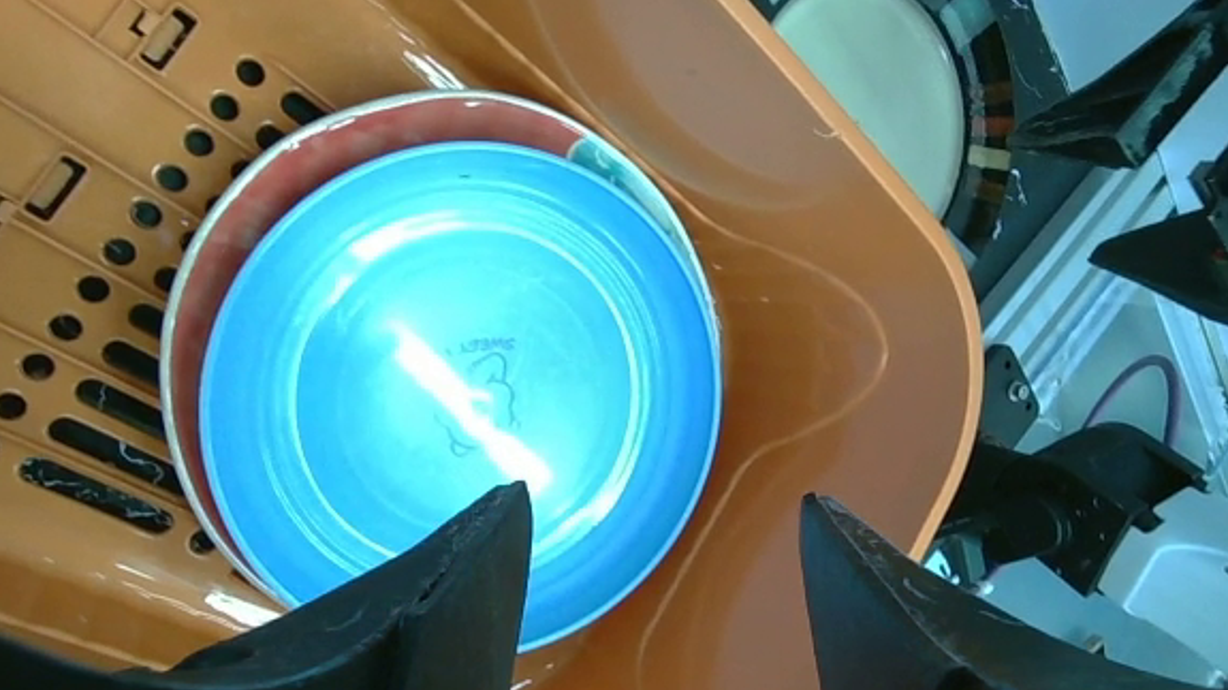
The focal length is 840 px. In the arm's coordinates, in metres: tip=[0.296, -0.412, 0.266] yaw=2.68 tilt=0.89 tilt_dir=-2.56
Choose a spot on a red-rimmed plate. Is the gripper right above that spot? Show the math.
Red-rimmed plate: pixel (197, 325)
Going straight down, the gripper lands at: (394, 383)
Offset right in the picture: about -0.065 m
Offset up in the picture: about 0.023 m
Picture right, in the arm's axes = (cos(yaw), sin(yaw)) = (cos(2.68), sin(2.68)) = (-0.895, 0.445)
Picture up, in the arm's axes = (-sin(yaw), cos(yaw)) = (-0.445, -0.895)
Move = offset right * picture right + offset up * picture up = -0.065 * (-0.895, 0.445) + 0.023 * (-0.445, -0.895) = (0.048, -0.050) m
New position = tip + move = (0.296, -0.412) + (0.048, -0.050) = (0.344, -0.462) m
Length of the move = sqrt(0.048^2 + (-0.050)^2) = 0.069 m
Lined up (within 0.02 m)? 0.069 >= 0.02, so no
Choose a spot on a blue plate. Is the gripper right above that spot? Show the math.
Blue plate: pixel (453, 411)
Going straight down, the gripper lands at: (394, 383)
Offset right in the picture: about 0.023 m
Offset up in the picture: about -0.012 m
Picture right, in the arm's axes = (cos(yaw), sin(yaw)) = (cos(2.68), sin(2.68)) = (-0.895, 0.445)
Picture up, in the arm's axes = (-sin(yaw), cos(yaw)) = (-0.445, -0.895)
Move = offset right * picture right + offset up * picture up = 0.023 * (-0.895, 0.445) + (-0.012) * (-0.445, -0.895) = (-0.015, 0.021) m
New position = tip + move = (0.296, -0.412) + (-0.015, 0.021) = (0.281, -0.391) m
Length of the move = sqrt((-0.015)^2 + 0.021^2) = 0.026 m
Lined up (within 0.02 m)? 0.026 >= 0.02, so no
